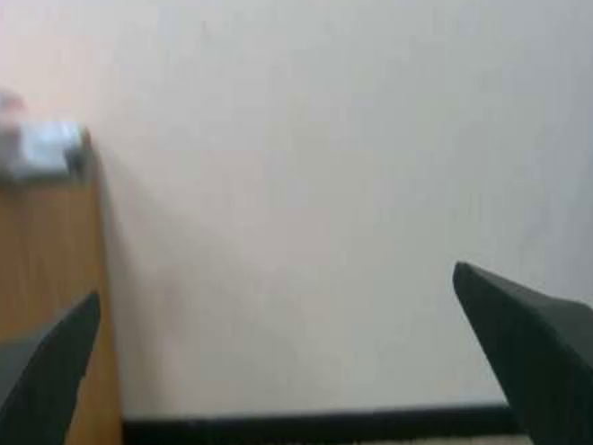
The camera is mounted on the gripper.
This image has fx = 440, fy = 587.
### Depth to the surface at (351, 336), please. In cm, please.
74.8 cm

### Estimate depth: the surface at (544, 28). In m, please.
0.663 m

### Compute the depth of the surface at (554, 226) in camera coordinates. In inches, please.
29.0 in

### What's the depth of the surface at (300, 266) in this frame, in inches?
27.9 in

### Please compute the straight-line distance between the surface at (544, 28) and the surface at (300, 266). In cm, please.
42.7 cm

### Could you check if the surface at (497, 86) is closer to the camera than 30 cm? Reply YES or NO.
NO

